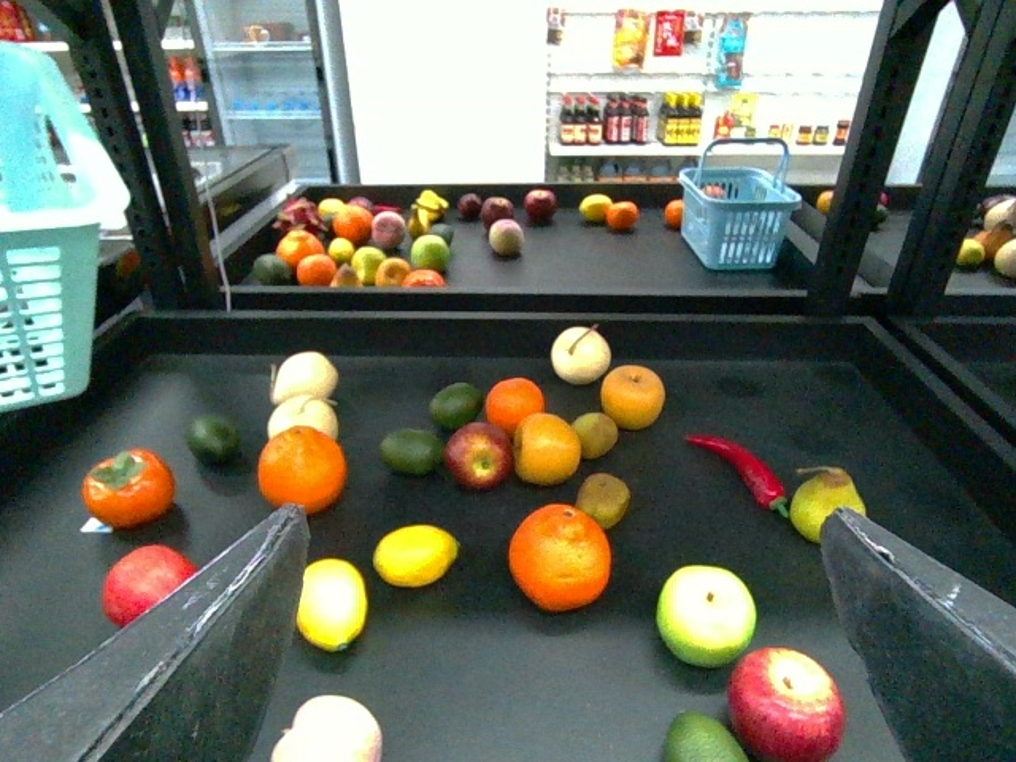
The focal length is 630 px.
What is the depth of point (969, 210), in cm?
99.1
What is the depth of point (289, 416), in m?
0.790
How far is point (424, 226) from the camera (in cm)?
175.9
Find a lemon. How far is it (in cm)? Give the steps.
Location: (415, 554)
Edges: (373, 556), (457, 556)
Span in pixels = 457 - 373 = 84 px
Actual span ~ 8.4 cm
Depth = focal length * actual span / span in pixels = 630 * 8.4 / 84 = 63.0 cm
